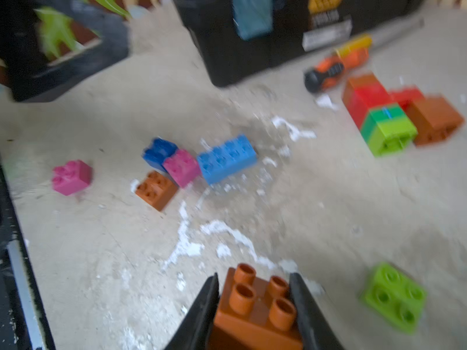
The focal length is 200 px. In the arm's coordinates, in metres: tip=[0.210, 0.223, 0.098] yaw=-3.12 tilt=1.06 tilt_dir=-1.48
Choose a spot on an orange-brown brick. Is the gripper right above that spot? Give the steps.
Orange-brown brick: at (256, 311)
Going straight down, the gripper lands at: (251, 286)
Gap right in the image ≈ 0.005 m
Gap up in the image ≈ -0.009 m
Image right, in the arm's axes = (cos(yaw), sin(yaw)) = (cos(-3.12), sin(-3.12)) = (-1.000, -0.022)
Image up, in the arm's axes = (-sin(yaw), cos(yaw)) = (0.022, -1.000)
Move = gap right × image right + gap up × image up = 0.005 × (-1.000, -0.022) + (-0.009) × (0.022, -1.000) = (-0.005, 0.009) m
Goal = tip + move = (0.210, 0.223) + (-0.005, 0.009) = (0.205, 0.232) m
Distance to move = √((-0.005)² + 0.009²) = 0.010 m
Lined up (within 0.02 m)? 0.010 < 0.02, so yes
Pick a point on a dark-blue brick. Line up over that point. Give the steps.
Dark-blue brick: at (158, 152)
Going straight down, the gripper lands at: (251, 286)
Gap right in the image ≈ -0.123 m
Gap up in the image ≈ 0.144 m
Image right, in the arm's axes = (cos(yaw), sin(yaw)) = (cos(-3.12), sin(-3.12)) = (-1.000, -0.022)
Image up, in the arm's axes = (-sin(yaw), cos(yaw)) = (0.022, -1.000)
Move = gap right × image right + gap up × image up = -0.123 × (-1.000, -0.022) + 0.144 × (0.022, -1.000) = (0.126, -0.141) m
Goal = tip + move = (0.210, 0.223) + (0.126, -0.141) = (0.336, 0.082) m
Distance to move = √(0.126² + (-0.141)²) = 0.189 m
Lined up before moving (within 0.02 m)? 0.189 ≥ 0.02, so no
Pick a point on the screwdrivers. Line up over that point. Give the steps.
Screwdrivers: at (335, 65)
Going straight down, the gripper lands at: (251, 286)
Gap right in the image ≈ 0.107 m
Gap up in the image ≈ 0.250 m
Image right, in the arm's axes = (cos(yaw), sin(yaw)) = (cos(-3.12), sin(-3.12)) = (-1.000, -0.022)
Image up, in the arm's axes = (-sin(yaw), cos(yaw)) = (0.022, -1.000)
Move = gap right × image right + gap up × image up = 0.107 × (-1.000, -0.022) + 0.250 × (0.022, -1.000) = (-0.101, -0.252) m
Goal = tip + move = (0.210, 0.223) + (-0.101, -0.252) = (0.109, -0.029) m
Distance to move = √((-0.101)² + (-0.252)²) = 0.271 m
Lined up before moving (within 0.02 m)? 0.271 ≥ 0.02, so no
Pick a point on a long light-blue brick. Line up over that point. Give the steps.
Long light-blue brick: at (226, 162)
Going straight down, the gripper lands at: (251, 286)
Gap right in the image ≈ -0.037 m
Gap up in the image ≈ 0.126 m
Image right, in the arm's axes = (cos(yaw), sin(yaw)) = (cos(-3.12), sin(-3.12)) = (-1.000, -0.022)
Image up, in the arm's axes = (-sin(yaw), cos(yaw)) = (0.022, -1.000)
Move = gap right × image right + gap up × image up = -0.037 × (-1.000, -0.022) + 0.126 × (0.022, -1.000) = (0.040, -0.125) m
Goal = tip + move = (0.210, 0.223) + (0.040, -0.125) = (0.250, 0.098) m
Distance to move = √(0.040² + (-0.125)²) = 0.131 m
Lined up before moving (within 0.02 m)? 0.131 ≥ 0.02, so no
